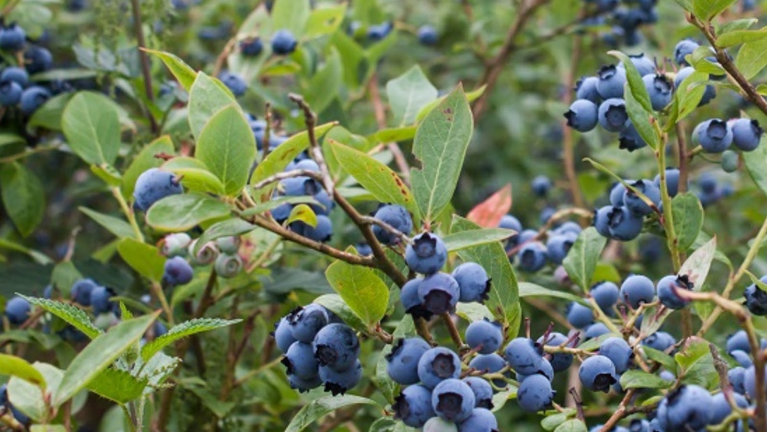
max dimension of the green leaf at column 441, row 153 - 3.7 centimetres
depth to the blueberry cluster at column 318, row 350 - 39.1 centimetres
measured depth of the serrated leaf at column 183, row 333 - 38.9 centimetres
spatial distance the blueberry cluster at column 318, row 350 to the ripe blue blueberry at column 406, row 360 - 2.4 centimetres
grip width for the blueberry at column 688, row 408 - 1.2 centimetres
